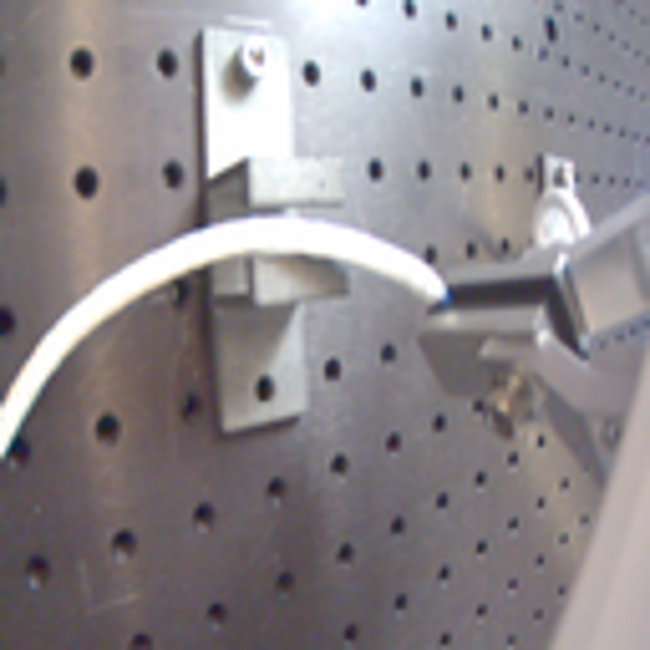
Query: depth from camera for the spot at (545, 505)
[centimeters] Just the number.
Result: 25.3
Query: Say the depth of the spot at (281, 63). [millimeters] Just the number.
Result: 155
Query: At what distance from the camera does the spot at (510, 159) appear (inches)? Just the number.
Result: 9.0
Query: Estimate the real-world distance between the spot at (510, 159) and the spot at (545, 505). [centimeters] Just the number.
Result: 13.1
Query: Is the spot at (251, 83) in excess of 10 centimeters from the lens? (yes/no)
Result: Yes.
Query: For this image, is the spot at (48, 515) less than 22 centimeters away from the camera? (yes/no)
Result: Yes.
